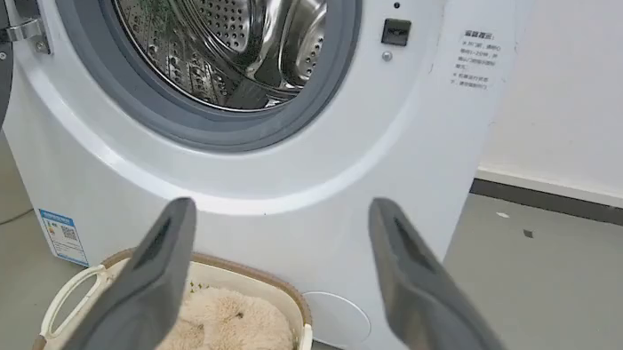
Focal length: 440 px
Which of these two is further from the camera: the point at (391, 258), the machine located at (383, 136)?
The machine located at (383, 136).
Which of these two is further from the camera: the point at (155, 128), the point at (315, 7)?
The point at (315, 7).
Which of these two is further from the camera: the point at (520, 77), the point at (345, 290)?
The point at (520, 77).
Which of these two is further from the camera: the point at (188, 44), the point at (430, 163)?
The point at (188, 44).
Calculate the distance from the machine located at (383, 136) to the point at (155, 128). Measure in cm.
28.0 cm.
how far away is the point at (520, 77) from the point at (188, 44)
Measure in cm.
64.1 cm.
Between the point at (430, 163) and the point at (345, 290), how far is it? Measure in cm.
21.9 cm.
